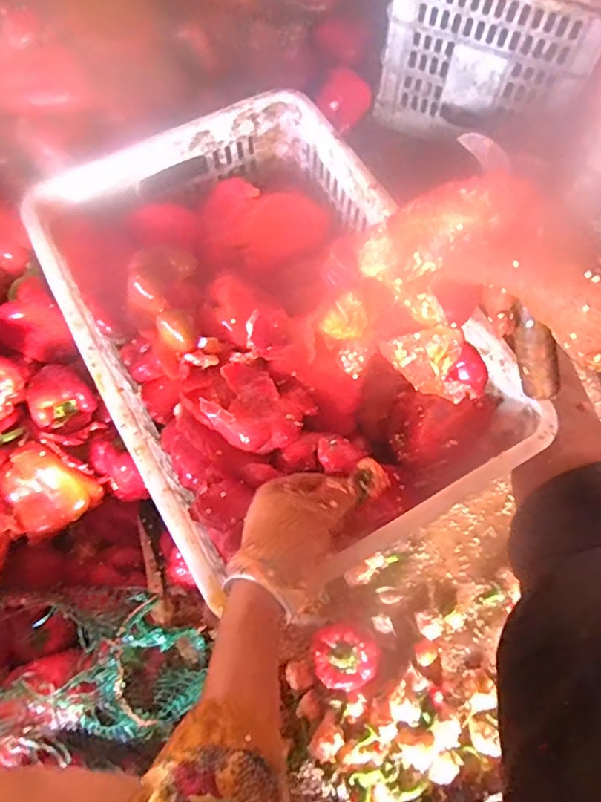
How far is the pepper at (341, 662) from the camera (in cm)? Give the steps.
Edges: (310, 655), (380, 655)
Physical size: about 8.6 cm
Size in the image = 380 - 310 = 70 px
Focal length: about 530 px
Distance from the camera = focal length * physical size / size in the image = 530 * 8.6 / 70 = 65.1 cm
